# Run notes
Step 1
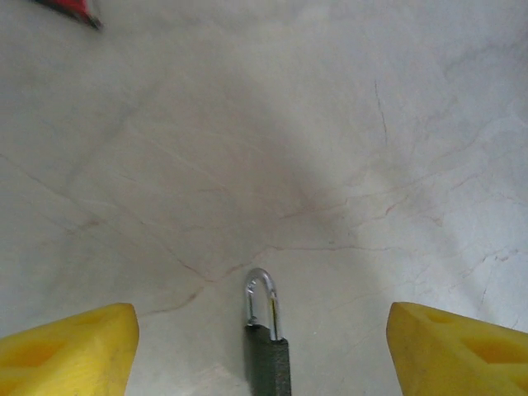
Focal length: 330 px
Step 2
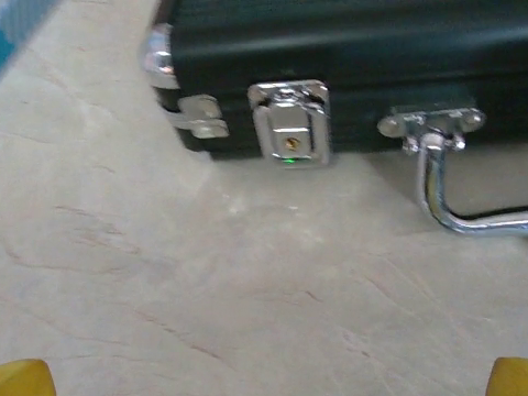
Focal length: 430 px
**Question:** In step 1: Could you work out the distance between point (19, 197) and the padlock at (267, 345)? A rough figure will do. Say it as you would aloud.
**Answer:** one hundred sixteen millimetres

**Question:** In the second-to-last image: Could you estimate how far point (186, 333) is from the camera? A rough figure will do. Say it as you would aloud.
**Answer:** one hundred forty-seven millimetres

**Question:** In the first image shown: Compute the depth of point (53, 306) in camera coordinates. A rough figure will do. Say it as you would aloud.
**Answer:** one hundred twenty-five millimetres

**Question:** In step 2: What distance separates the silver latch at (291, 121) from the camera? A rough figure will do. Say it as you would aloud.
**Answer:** one hundred fifty-six millimetres

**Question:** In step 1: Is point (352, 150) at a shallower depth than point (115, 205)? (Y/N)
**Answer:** N

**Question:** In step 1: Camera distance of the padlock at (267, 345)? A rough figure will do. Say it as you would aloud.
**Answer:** one hundred forty millimetres

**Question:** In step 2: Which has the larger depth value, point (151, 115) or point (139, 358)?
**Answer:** point (151, 115)

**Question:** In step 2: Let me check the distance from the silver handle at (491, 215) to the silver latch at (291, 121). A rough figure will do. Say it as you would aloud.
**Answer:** seventy-eight millimetres

